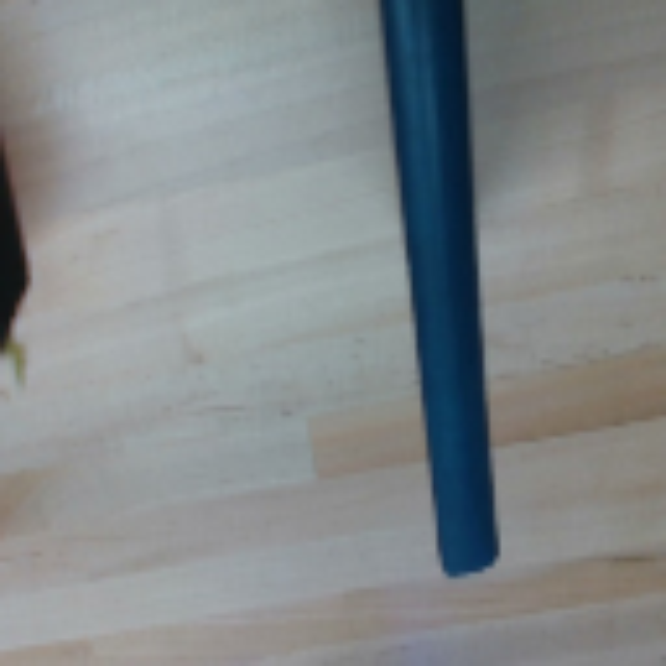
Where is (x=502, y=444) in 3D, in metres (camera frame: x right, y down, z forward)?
(0.095, 0.048, 0.364)

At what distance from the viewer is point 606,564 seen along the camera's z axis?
40.0 cm

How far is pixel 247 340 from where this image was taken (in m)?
0.344

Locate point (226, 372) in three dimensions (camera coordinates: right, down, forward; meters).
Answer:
(-0.059, 0.017, 0.352)

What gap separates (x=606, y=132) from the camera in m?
0.290

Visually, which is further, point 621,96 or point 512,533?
point 512,533

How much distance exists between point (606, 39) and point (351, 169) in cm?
11.7

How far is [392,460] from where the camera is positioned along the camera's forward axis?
1.232 feet

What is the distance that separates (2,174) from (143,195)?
0.064 m

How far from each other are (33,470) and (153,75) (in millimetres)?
195

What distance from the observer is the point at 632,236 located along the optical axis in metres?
0.310

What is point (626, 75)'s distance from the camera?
0.280 m

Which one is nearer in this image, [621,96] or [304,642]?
[621,96]

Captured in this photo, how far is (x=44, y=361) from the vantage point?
1.144ft

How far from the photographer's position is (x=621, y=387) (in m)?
0.345

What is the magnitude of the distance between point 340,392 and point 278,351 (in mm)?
40

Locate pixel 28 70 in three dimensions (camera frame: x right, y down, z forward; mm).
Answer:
(-136, -87, 290)

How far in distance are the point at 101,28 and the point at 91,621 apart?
28.6cm

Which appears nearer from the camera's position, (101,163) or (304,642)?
(101,163)

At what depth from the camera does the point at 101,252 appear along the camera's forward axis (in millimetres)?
324

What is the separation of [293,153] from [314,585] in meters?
0.216
